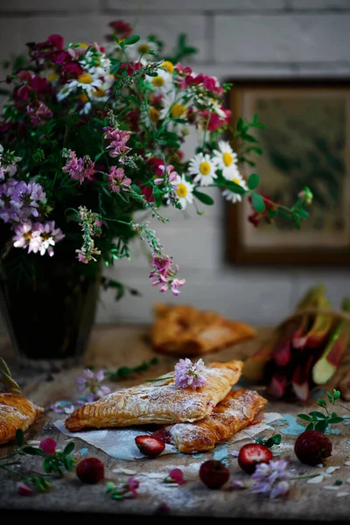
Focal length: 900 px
**I'd like the distance from the camera to the fresh strawberry seen at column 312, row 447.
A: 45 inches
B: 27 inches
C: 16 inches**
B

**From where this photo was taken, how far away is the golden pastry crust seen at column 157, row 401?
A: 46 inches
B: 18 inches
C: 29 inches**
C

**What's the distance to the purple wildflower seen at column 165, row 274 from the camera position?
A: 29 inches
B: 96 inches
C: 52 inches**
A

